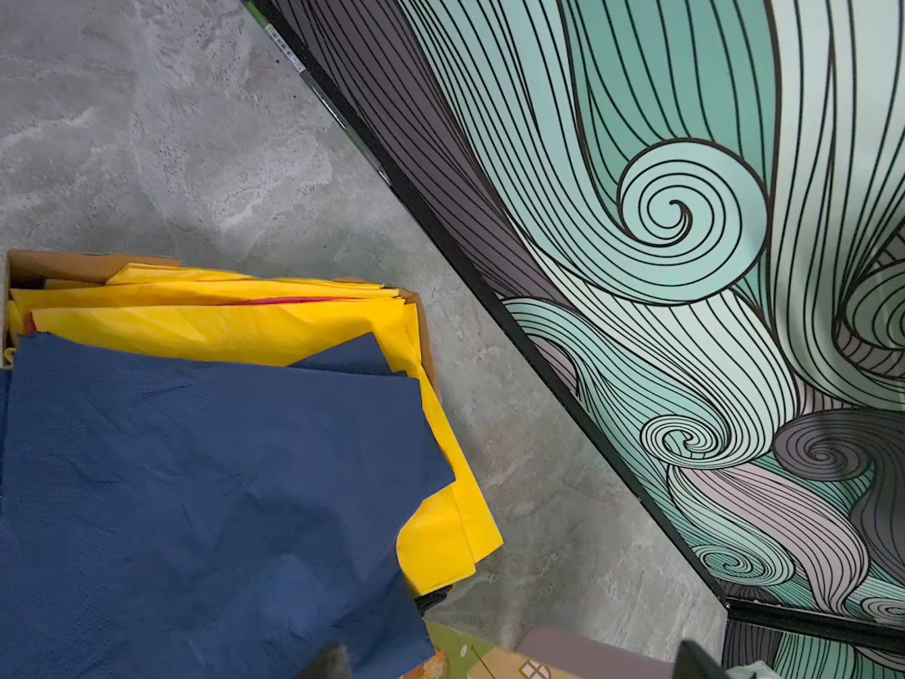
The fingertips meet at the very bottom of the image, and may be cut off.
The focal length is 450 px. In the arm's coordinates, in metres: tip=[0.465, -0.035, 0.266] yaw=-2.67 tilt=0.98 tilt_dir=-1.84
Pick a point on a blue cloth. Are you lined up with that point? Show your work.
Blue cloth: pixel (213, 494)
Where the gripper would land if lowered straight down: (232, 569)
Offset right in the image ≈ -0.010 m
Offset up in the image ≈ 0.034 m
Image right, in the arm's axes = (cos(yaw), sin(yaw)) = (cos(-2.67), sin(-2.67)) = (-0.891, -0.454)
Image up, in the arm's axes = (-sin(yaw), cos(yaw)) = (0.454, -0.891)
Move = offset right · image right + offset up · image up = -0.010 · (-0.891, -0.454) + 0.034 · (0.454, -0.891) = (0.024, -0.026) m
Goal = tip + move = (0.465, -0.035) + (0.024, -0.026) = (0.489, -0.061) m
Distance to move = √(0.024² + (-0.026)²) = 0.035 m
Lined up (within 0.02 m)? 0.035 ≥ 0.02, so no
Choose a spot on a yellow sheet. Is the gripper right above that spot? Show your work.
Yellow sheet: pixel (447, 538)
Where the gripper would land if lowered straight down: (232, 569)
Offset right in the image ≈ 0.138 m
Offset up in the image ≈ 0.005 m
Image right, in the arm's axes = (cos(yaw), sin(yaw)) = (cos(-2.67), sin(-2.67)) = (-0.891, -0.454)
Image up, in the arm's axes = (-sin(yaw), cos(yaw)) = (0.454, -0.891)
Move = offset right · image right + offset up · image up = 0.138 · (-0.891, -0.454) + 0.005 · (0.454, -0.891) = (-0.121, -0.067) m
Goal = tip + move = (0.465, -0.035) + (-0.121, -0.067) = (0.344, -0.102) m
Distance to move = √((-0.121)² + (-0.067)²) = 0.138 m
Lined up (within 0.02 m)? 0.138 ≥ 0.02, so no
